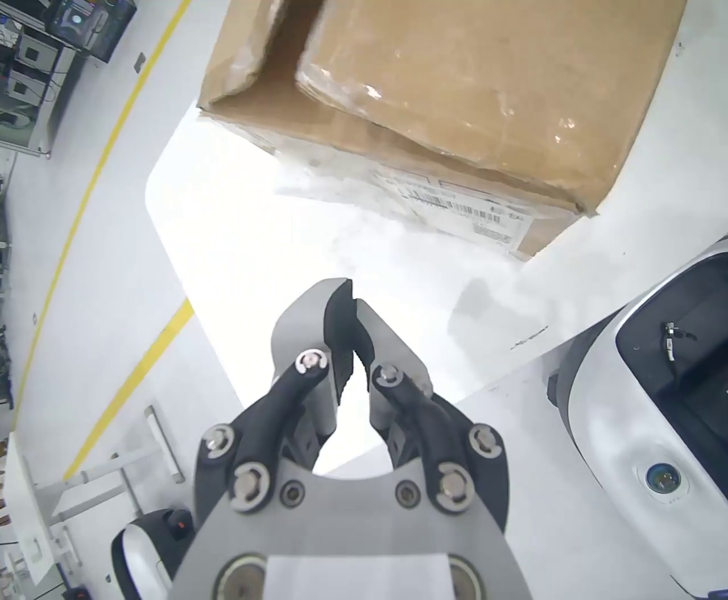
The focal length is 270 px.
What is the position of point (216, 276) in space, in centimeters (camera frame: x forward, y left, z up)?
(41.1, 20.9, 3.9)

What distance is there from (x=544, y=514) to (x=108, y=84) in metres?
3.314

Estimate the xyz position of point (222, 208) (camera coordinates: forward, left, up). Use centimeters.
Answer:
(40.3, 19.8, 14.1)

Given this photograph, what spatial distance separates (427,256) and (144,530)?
1.912 metres

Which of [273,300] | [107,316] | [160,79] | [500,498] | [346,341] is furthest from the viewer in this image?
[107,316]

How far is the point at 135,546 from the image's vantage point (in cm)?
123.1

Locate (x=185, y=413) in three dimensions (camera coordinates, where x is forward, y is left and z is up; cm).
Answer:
(141.9, 90.2, -59.4)

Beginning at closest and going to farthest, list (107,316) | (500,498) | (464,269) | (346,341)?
(500,498) < (346,341) < (464,269) < (107,316)

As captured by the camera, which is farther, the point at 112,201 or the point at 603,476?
the point at 112,201

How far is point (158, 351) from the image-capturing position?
1502 millimetres

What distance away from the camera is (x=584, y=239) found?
221mm

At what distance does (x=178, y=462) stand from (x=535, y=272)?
1.917 meters

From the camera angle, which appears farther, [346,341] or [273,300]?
[273,300]

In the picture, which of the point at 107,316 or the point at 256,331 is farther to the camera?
the point at 107,316

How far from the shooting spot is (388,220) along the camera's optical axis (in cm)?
29.5

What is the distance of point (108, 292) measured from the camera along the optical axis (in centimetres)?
174.3

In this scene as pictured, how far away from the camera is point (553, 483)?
0.728m

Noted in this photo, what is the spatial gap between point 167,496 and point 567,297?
216.4cm

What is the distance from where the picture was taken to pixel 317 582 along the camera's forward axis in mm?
46

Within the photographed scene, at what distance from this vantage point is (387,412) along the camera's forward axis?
0.086 m

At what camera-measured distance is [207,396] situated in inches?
52.52

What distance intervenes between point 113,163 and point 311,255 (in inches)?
87.74

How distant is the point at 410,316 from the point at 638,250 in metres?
0.198
